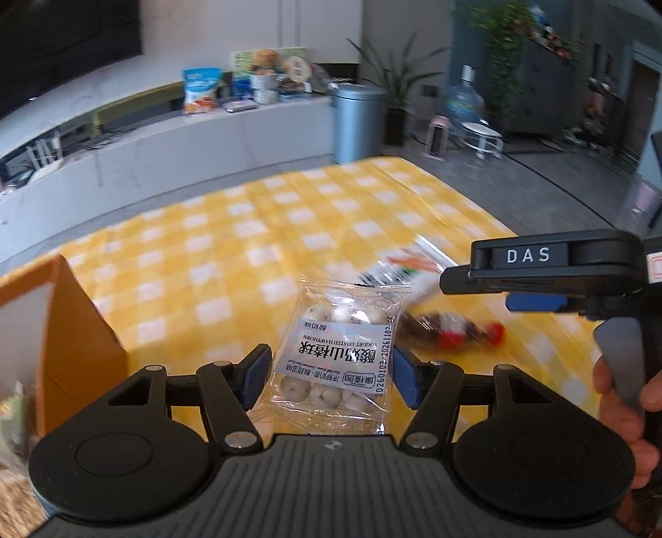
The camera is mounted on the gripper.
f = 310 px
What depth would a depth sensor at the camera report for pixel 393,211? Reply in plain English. Pixel 393,211 has a depth from the camera of 39.5 centimeters.
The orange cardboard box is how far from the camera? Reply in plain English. Seen from the camera, the orange cardboard box lies at a depth of 14.2 centimeters.
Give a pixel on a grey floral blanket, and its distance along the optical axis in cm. I don't see the grey floral blanket anywhere in the frame.
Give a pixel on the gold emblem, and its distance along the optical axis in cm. There isn't a gold emblem in this view.
